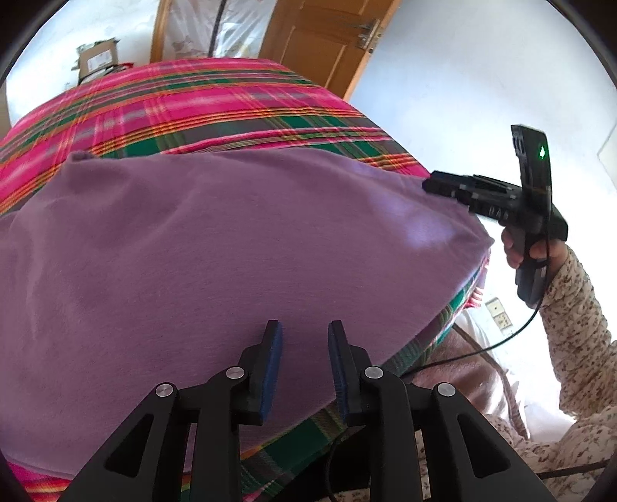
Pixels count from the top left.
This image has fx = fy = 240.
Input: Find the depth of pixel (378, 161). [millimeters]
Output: Close to 289 mm.
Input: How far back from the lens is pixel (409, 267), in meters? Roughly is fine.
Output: Pixel (409, 267) sits about 0.18 m away.
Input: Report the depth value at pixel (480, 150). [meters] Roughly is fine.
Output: 0.75 m from the camera.
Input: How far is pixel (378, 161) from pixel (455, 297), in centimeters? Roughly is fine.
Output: The distance is about 20 cm.
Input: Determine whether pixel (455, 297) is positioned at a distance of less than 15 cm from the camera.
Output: no
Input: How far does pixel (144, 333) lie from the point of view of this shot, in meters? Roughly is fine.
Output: The camera is 0.10 m from pixel (144, 333).
